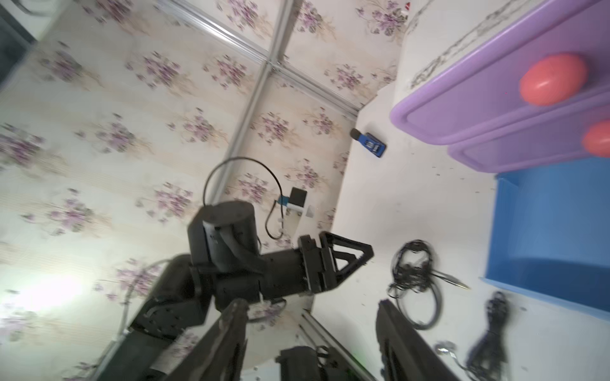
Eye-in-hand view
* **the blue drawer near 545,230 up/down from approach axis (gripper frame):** 6 cm down
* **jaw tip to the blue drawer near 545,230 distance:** 30 cm
